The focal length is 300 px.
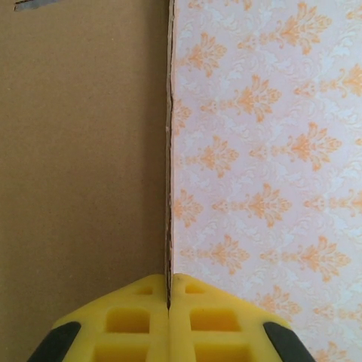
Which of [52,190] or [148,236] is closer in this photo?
[148,236]

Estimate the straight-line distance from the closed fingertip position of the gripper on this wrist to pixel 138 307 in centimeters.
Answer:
2.3

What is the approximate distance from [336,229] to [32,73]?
0.367 m

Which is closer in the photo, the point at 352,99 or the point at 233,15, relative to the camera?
the point at 352,99

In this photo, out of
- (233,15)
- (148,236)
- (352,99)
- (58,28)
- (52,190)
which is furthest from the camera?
(233,15)

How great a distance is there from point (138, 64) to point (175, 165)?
29.7 centimetres

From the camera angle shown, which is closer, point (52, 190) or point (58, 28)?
point (52, 190)

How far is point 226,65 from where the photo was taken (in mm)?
398

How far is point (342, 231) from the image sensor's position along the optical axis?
0.369 metres

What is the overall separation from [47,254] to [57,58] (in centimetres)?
11.2

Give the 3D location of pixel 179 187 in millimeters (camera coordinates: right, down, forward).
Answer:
(-2, 10, 452)

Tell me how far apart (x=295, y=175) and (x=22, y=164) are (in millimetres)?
323

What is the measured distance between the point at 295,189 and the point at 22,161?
326mm

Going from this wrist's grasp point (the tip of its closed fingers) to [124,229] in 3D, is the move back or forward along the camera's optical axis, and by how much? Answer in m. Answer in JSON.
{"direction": "forward", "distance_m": 0.045}

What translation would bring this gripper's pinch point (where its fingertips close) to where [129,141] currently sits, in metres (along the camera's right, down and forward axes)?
(-0.023, -0.054, 0.055)

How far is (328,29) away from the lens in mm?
345

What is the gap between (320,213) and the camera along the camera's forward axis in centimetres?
37.6

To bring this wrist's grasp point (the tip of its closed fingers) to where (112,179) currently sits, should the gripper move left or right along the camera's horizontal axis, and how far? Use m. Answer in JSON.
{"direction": "left", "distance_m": 0.032}

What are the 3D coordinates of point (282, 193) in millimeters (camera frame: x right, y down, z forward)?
(134, 16, 392)

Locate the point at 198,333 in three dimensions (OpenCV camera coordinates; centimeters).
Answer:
(0.4, 3.3, 6.4)

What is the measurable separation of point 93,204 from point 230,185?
0.295 metres

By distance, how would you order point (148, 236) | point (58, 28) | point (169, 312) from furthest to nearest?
point (58, 28), point (148, 236), point (169, 312)

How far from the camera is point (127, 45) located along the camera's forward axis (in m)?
0.161

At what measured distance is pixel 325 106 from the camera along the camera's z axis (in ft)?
1.173

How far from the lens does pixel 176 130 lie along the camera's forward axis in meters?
0.440

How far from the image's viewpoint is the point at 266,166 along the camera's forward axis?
1.298ft

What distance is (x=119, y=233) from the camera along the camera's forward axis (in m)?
0.139
